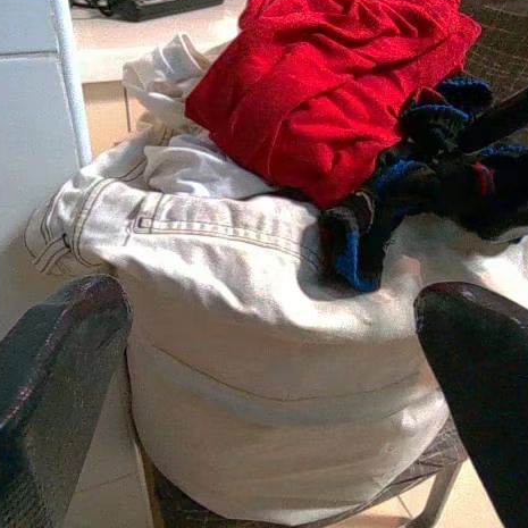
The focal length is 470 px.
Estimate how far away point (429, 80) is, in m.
0.32
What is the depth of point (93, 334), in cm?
8.2
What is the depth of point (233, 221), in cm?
25.0
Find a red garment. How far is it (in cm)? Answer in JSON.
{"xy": [301, 101], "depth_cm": 25.3}
